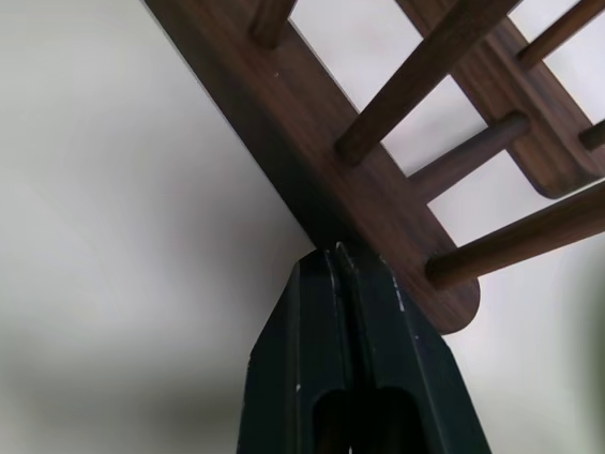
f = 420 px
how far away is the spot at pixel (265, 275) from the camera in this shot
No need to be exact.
~106mm.
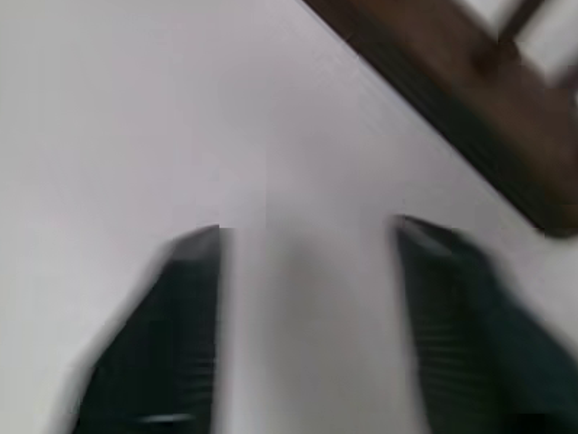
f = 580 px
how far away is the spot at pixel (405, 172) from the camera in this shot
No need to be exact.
~157mm.
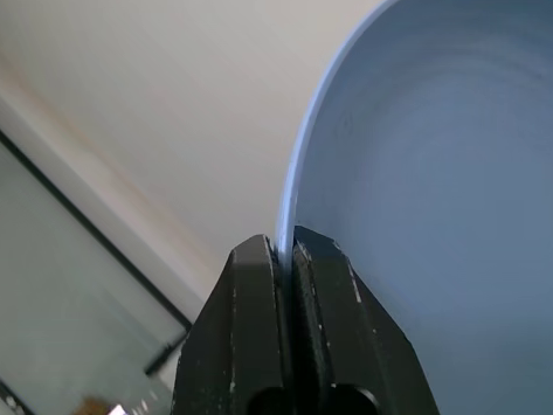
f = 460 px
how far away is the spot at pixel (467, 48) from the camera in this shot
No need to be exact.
~148mm.
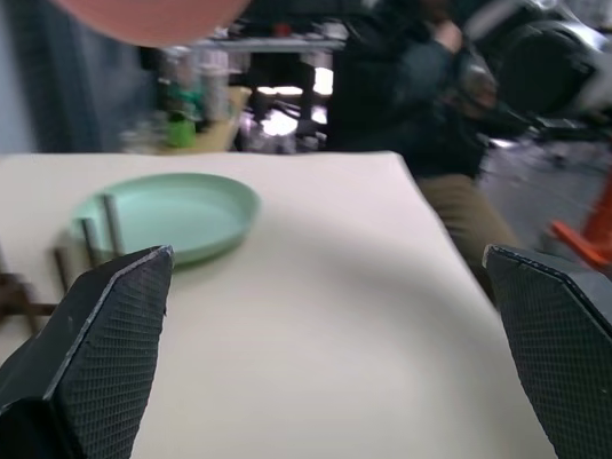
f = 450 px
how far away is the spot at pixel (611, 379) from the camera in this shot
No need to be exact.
~66mm.
